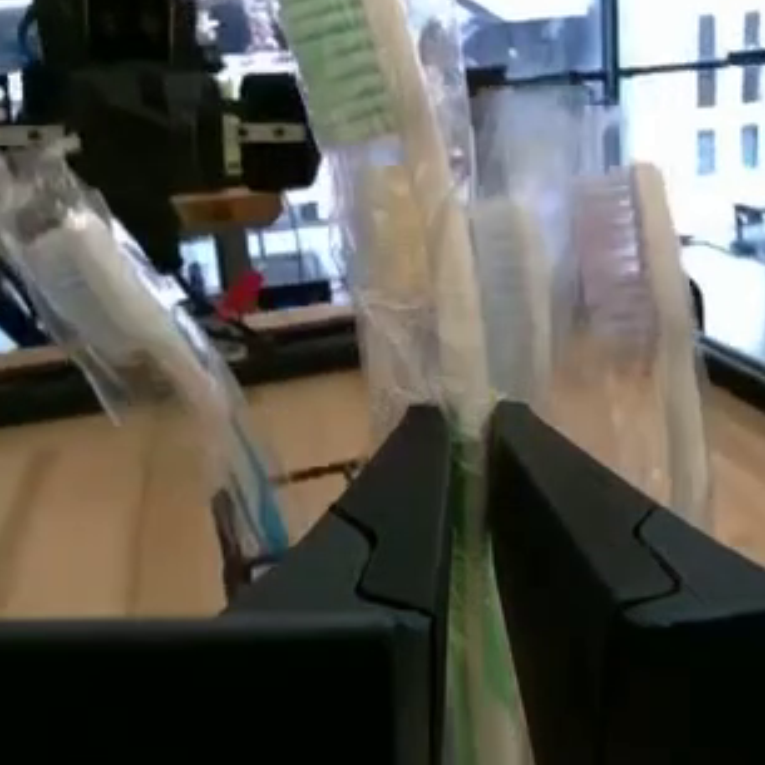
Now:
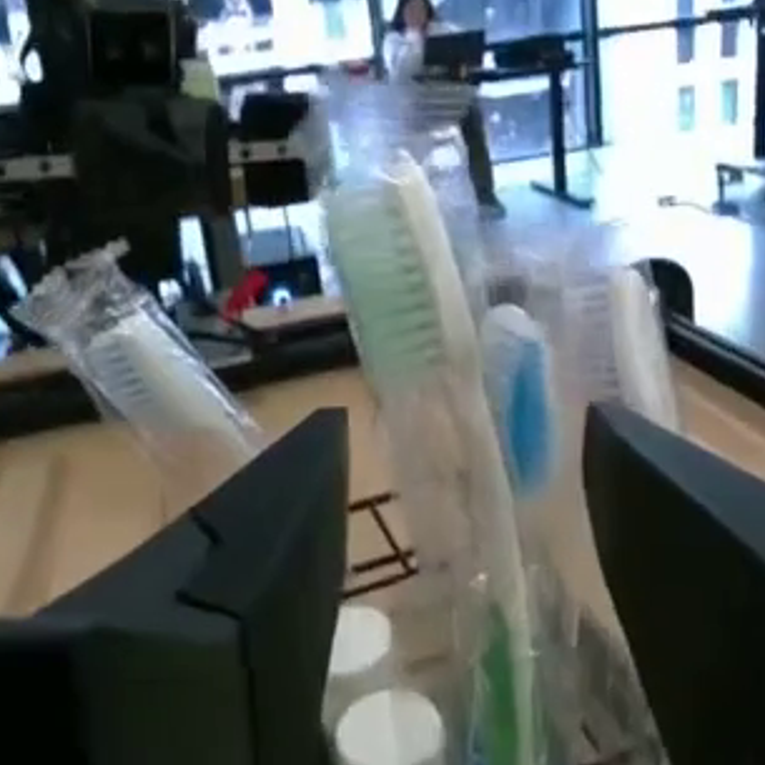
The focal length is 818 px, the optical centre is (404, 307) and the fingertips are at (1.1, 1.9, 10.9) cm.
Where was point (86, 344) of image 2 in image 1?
[28, 240]
